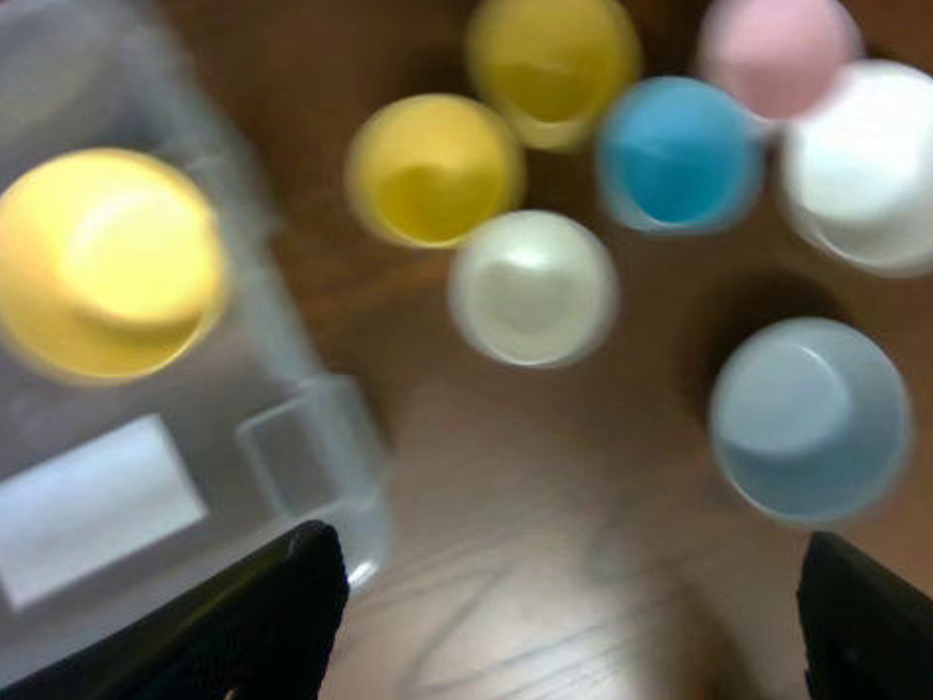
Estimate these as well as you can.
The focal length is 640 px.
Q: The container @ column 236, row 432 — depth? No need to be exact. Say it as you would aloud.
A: Thirty-nine centimetres.
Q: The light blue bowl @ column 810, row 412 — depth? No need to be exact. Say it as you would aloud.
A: Forty-two centimetres.
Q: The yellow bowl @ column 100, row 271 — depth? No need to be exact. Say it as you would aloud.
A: Thirty-six centimetres.
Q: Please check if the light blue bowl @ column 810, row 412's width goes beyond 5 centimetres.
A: Yes.
